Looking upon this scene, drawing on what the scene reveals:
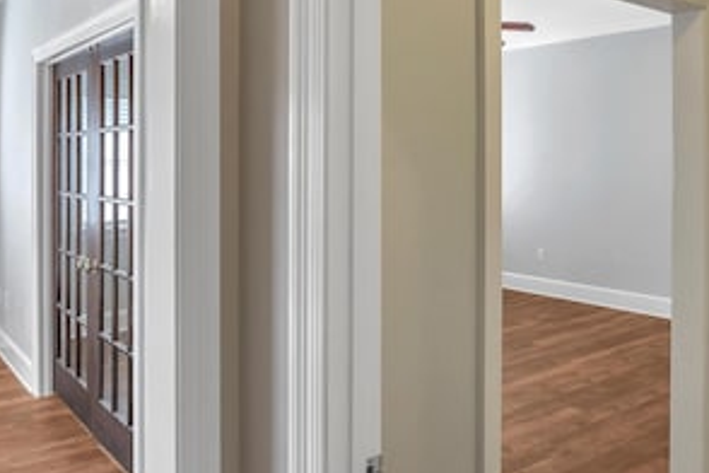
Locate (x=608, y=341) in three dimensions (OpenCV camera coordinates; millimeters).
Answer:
(2031, 812, 5831)

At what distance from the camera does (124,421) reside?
322 centimetres

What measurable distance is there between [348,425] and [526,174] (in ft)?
22.5

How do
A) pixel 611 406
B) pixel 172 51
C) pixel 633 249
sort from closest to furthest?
pixel 172 51
pixel 611 406
pixel 633 249

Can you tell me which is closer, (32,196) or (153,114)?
(153,114)

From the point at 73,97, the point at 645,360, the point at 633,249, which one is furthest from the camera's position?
the point at 633,249

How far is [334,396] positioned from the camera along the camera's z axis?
1.27 m

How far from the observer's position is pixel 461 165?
185cm

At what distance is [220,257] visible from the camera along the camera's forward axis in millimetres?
1387

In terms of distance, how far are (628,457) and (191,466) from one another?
287cm

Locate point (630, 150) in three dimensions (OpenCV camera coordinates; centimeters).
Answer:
(263, -86, 675)

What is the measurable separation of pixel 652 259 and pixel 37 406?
17.8 feet

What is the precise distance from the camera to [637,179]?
22.0ft

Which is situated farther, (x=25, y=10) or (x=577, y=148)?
(x=577, y=148)

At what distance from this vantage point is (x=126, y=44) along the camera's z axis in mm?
2979

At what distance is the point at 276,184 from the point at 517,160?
6916 mm

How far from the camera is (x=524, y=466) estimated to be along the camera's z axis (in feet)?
11.5

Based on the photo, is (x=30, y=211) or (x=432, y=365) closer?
(x=432, y=365)

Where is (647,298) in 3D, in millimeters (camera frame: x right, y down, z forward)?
(2727, 537, 6768)

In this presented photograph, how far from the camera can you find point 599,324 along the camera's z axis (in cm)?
640

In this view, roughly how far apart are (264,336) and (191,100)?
490 millimetres

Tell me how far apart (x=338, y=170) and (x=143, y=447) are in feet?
6.79

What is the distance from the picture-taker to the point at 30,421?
12.4 feet
